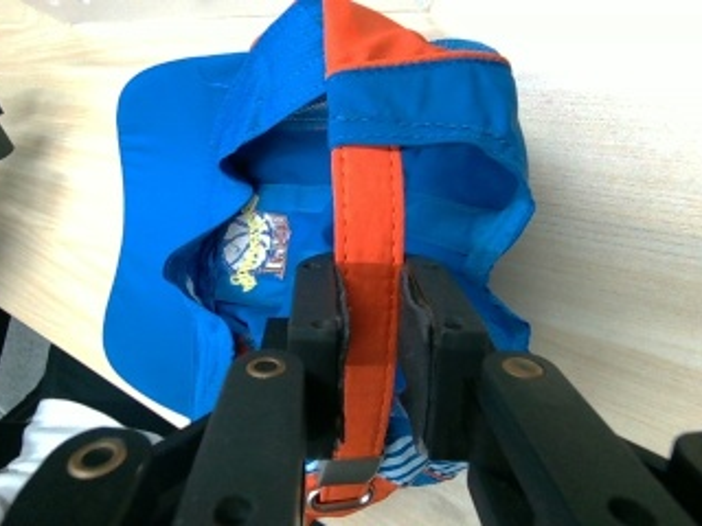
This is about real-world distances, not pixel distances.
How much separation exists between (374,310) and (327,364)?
0.027m

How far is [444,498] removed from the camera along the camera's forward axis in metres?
0.178

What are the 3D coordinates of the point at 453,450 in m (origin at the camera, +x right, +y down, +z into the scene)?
(0.017, 0.031, 0.081)

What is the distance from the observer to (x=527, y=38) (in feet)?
0.588

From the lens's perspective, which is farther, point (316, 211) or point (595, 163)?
point (316, 211)

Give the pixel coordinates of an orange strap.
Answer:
[367,198]

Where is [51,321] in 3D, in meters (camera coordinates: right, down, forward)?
(-0.207, 0.040, 0.318)

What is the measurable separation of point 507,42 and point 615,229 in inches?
3.17

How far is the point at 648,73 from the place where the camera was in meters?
0.159

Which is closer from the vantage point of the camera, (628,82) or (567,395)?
(567,395)

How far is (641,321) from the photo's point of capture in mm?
153

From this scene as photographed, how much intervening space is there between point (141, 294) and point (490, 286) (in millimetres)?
192

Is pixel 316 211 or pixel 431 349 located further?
pixel 316 211

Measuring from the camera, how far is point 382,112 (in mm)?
96

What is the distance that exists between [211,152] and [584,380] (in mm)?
189

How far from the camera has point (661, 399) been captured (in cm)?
14.9

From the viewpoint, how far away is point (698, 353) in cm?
14.6

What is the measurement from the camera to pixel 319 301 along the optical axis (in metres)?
0.084
